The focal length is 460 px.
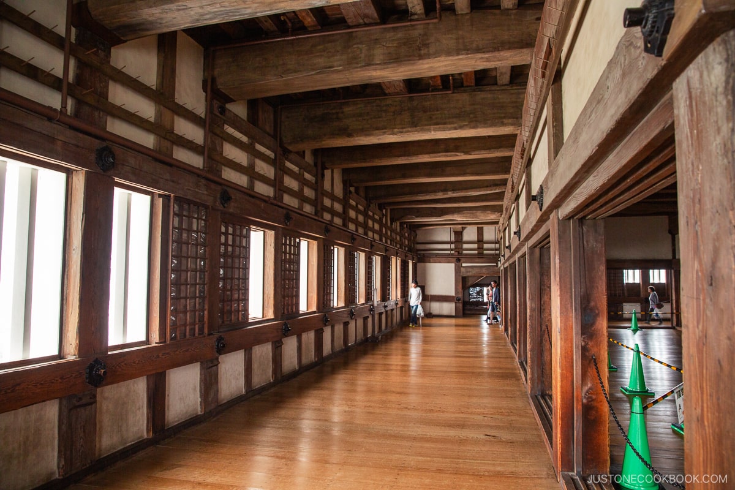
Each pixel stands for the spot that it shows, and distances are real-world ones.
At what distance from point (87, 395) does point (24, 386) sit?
49cm

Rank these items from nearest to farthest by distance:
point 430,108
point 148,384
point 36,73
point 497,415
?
point 36,73 < point 148,384 < point 497,415 < point 430,108

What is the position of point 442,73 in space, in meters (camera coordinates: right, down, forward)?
(0.68, -1.54, 4.14)

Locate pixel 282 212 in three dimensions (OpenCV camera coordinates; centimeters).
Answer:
(-105, -40, 563)

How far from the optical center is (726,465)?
3.09 ft

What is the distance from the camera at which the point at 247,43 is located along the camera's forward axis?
14.1 feet

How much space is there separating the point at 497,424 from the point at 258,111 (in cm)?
422

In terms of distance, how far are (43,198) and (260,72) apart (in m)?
2.23

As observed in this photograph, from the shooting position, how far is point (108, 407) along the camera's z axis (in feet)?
10.3

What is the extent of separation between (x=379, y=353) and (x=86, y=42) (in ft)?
21.2

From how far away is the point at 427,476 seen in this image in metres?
3.05

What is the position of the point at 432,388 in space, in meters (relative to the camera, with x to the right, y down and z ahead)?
(0.78, 1.74, 5.55)

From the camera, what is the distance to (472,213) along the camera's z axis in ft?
39.8

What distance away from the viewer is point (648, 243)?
11219mm

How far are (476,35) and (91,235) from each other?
3283mm

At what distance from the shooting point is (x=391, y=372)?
6504mm

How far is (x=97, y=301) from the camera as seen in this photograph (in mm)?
2971

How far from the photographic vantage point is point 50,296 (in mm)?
2861

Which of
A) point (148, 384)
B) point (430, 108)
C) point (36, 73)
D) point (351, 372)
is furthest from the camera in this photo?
point (351, 372)

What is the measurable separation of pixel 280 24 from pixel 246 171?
152 cm

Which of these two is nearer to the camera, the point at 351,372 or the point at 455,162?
the point at 351,372

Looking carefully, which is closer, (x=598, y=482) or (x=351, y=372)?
(x=598, y=482)

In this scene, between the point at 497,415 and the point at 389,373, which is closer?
the point at 497,415
